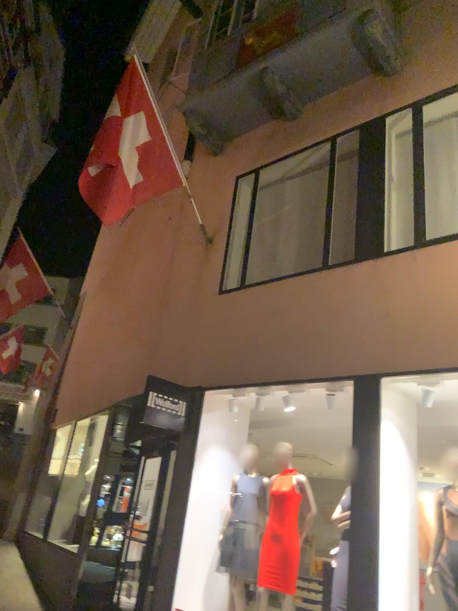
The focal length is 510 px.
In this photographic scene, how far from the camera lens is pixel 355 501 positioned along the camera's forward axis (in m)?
3.77

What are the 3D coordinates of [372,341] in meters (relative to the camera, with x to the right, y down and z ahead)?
(1.20, 0.35, 4.22)

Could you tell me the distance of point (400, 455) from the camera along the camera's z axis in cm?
404

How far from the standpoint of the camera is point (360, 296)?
445cm

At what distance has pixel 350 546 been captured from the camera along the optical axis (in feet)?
12.0

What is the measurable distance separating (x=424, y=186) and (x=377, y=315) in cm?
124

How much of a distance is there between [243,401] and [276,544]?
129cm

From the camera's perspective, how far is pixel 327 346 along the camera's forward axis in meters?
4.48

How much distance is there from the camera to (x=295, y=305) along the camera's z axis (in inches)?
191

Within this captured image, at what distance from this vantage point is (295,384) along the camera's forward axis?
4570 millimetres

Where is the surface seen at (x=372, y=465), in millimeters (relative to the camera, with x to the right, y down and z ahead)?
(1093, 1262, 3855)

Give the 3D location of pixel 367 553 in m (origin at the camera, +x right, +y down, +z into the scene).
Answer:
(0.98, 1.79, 3.58)

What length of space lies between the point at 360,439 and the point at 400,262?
1.52 m

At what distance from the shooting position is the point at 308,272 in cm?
499

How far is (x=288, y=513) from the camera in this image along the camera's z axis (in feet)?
14.3
